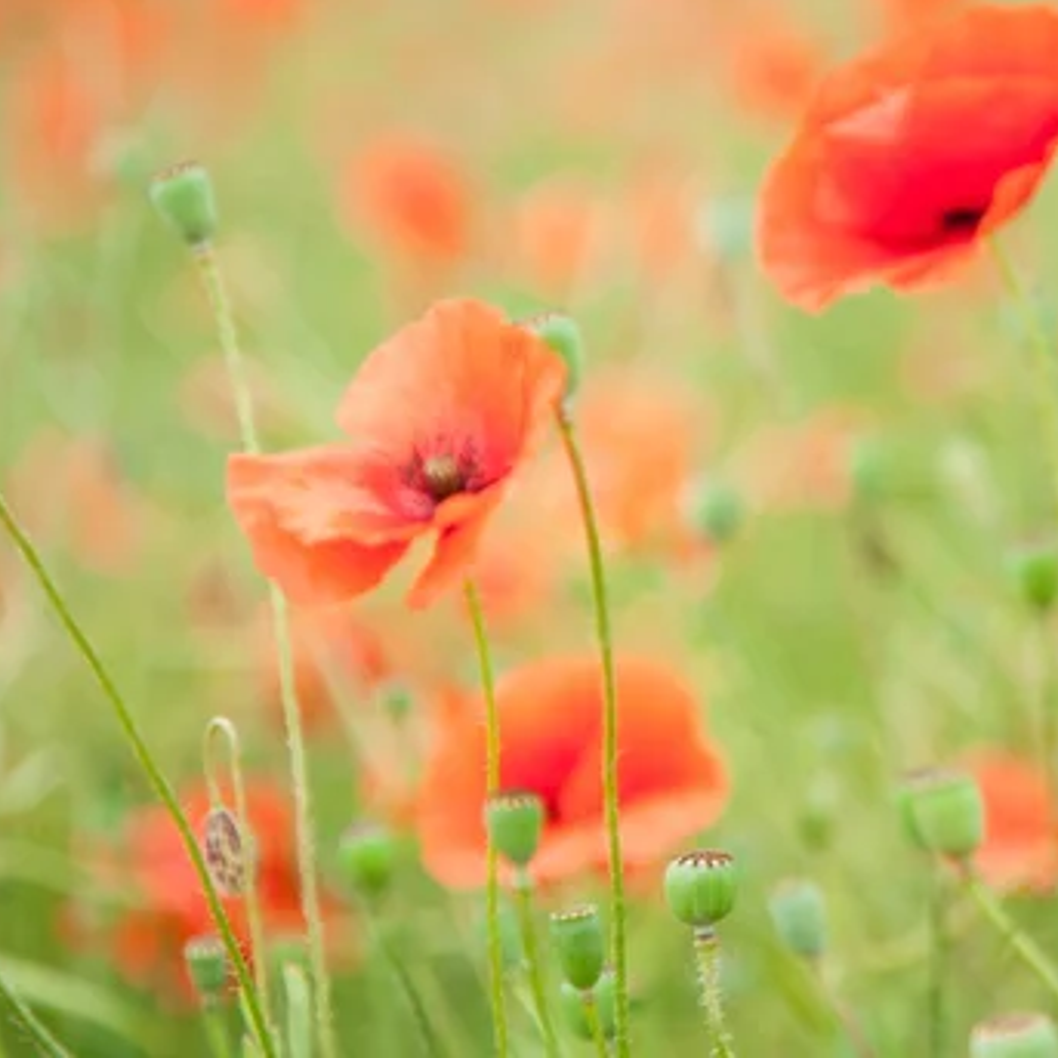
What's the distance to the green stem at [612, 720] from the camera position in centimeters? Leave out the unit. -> 43
